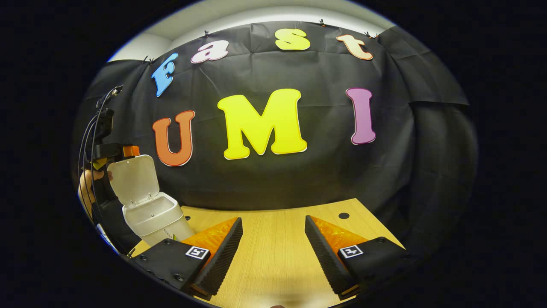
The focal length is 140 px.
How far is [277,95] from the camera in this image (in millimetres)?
560

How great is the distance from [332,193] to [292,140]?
0.392 meters

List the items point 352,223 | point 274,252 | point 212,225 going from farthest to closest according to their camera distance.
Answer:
point 212,225, point 352,223, point 274,252

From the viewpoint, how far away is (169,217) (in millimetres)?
268

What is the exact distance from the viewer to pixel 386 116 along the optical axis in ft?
1.870

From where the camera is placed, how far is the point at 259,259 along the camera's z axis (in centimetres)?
34.6

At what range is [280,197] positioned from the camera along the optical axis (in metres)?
0.662

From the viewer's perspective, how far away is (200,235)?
8.9 centimetres

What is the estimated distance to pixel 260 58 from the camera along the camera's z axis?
53.6 centimetres

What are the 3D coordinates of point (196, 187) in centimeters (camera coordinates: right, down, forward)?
(-42.0, 18.0, 62.2)

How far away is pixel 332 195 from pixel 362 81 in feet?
2.516

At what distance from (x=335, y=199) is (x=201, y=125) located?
0.826 m

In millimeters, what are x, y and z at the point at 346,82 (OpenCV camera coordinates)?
(380, -458, 549)

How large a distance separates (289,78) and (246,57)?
28.3 cm

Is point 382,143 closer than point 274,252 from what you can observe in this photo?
No

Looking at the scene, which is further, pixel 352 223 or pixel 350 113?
pixel 350 113

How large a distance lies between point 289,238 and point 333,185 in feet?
1.240

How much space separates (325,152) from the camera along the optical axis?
610mm

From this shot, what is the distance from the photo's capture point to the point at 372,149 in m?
0.611

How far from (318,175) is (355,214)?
0.307 metres

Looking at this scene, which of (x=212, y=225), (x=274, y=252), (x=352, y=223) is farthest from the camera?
(x=212, y=225)

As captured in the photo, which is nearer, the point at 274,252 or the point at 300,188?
the point at 274,252

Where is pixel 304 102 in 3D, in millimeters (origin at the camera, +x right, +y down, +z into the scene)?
(131, -289, 569)
